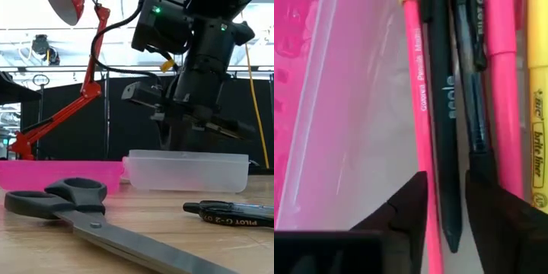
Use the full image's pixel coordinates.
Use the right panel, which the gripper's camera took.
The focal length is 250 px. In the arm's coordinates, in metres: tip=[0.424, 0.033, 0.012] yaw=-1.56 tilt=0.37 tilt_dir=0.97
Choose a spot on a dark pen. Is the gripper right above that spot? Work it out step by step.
Dark pen: at (443, 114)
Spot straight below the gripper: (445, 179)
Offset right in the image ≈ -0.001 m
Offset up in the image ≈ 0.029 m
Image right, in the arm's axes = (cos(yaw), sin(yaw)) = (cos(-1.56), sin(-1.56)) = (0.011, -1.000)
Image up, in the arm's axes = (-sin(yaw), cos(yaw)) = (1.000, 0.011)
Move = offset right * image right + offset up * image up = -0.001 * (0.011, -1.000) + 0.029 * (1.000, 0.011) = (0.029, 0.001) m
New position = tip + move = (0.424, 0.033) + (0.029, 0.001) = (0.453, 0.034) m
Length of the move = sqrt(0.029^2 + 0.001^2) = 0.029 m
Lined up (within 0.02 m)? 0.029 >= 0.02, so no
